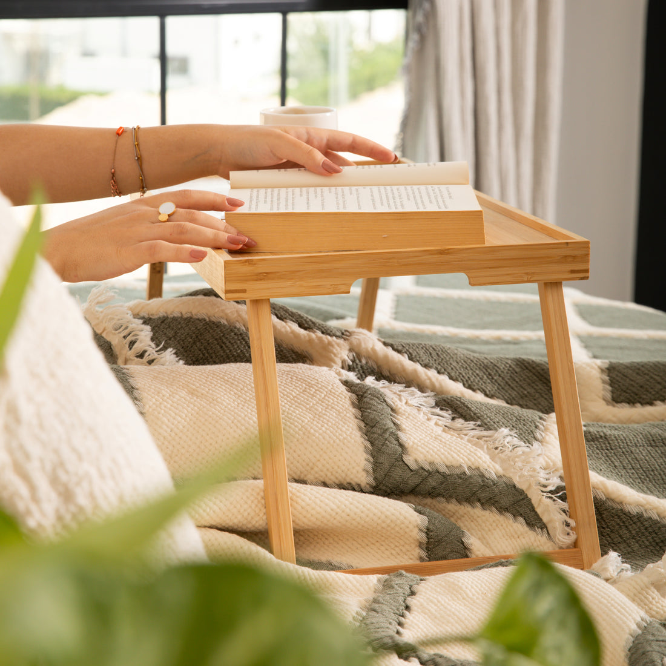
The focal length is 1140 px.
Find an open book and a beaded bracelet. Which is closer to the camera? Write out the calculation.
Open book: at (359, 207), depth: about 86.7 cm
Beaded bracelet: at (113, 166), depth: about 107.3 cm
Compare the depths: 86.7 < 107.3
Answer: open book
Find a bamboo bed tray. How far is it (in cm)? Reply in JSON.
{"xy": [482, 266], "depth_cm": 87.5}
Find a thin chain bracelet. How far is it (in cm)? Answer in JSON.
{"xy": [138, 160], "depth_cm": 106.7}
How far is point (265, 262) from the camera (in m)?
0.828
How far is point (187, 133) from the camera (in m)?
1.049
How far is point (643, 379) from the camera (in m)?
1.082
